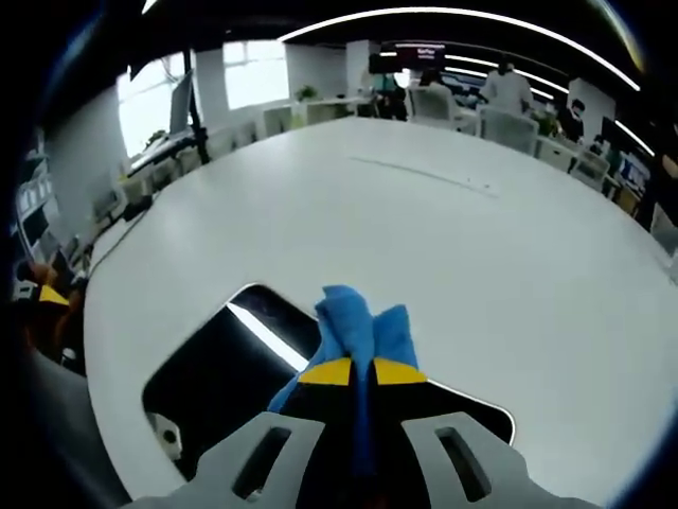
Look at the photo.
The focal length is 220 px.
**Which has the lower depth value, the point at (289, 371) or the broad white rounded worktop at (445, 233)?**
The point at (289, 371).

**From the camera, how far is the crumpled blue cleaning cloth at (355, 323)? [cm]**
12.0 centimetres.

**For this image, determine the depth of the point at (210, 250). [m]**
0.224 metres.

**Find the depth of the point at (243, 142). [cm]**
386.1 centimetres.

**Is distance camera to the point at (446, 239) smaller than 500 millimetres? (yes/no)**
Yes.

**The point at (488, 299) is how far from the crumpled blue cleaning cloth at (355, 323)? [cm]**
12.1 centimetres.

